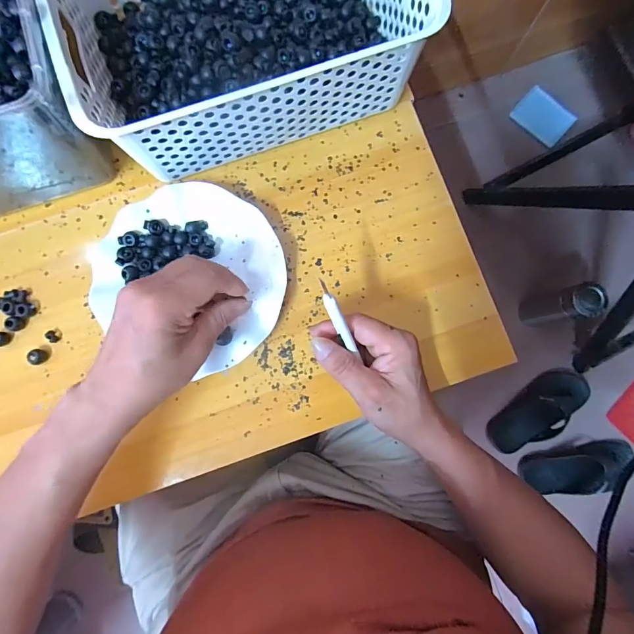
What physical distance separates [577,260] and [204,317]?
3.111ft

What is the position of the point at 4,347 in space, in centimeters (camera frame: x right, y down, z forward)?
(-30.9, 3.0, 37.8)

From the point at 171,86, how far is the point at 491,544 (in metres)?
0.515

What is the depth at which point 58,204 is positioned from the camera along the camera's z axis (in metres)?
0.405

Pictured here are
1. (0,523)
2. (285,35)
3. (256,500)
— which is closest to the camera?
(0,523)

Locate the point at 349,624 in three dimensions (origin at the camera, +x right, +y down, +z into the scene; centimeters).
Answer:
(2.2, 21.2, 26.4)

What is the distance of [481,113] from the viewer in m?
0.945

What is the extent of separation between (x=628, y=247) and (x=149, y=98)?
100.8 cm

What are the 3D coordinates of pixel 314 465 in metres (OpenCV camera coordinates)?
(-0.003, 0.176, 0.453)

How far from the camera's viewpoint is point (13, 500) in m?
0.244

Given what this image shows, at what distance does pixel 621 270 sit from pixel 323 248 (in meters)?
0.857

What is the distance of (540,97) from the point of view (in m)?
0.906

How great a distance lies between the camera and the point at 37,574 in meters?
0.259

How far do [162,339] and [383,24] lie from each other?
1.270 feet

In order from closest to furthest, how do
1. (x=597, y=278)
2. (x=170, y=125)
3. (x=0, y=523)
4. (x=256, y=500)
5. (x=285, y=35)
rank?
(x=0, y=523) → (x=170, y=125) → (x=285, y=35) → (x=256, y=500) → (x=597, y=278)

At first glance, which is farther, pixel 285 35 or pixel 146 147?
pixel 285 35

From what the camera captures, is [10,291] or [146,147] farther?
[10,291]

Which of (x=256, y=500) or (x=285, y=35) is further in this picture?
(x=256, y=500)

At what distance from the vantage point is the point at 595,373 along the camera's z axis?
86.1 centimetres

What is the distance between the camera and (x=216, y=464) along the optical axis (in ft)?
1.225

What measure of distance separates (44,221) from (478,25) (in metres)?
0.871

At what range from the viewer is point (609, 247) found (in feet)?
2.946

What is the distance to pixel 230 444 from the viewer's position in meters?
0.373
